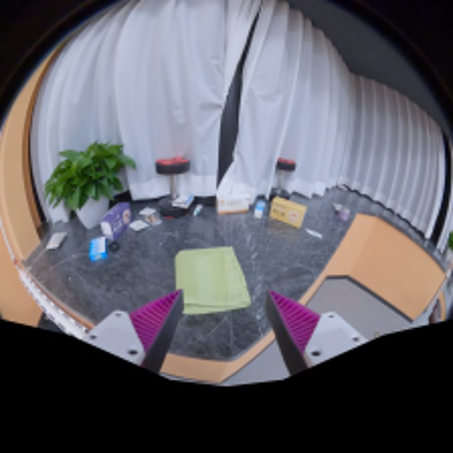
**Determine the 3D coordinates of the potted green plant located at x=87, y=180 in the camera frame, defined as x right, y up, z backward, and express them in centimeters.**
(-54.7, 17.7, -51.6)

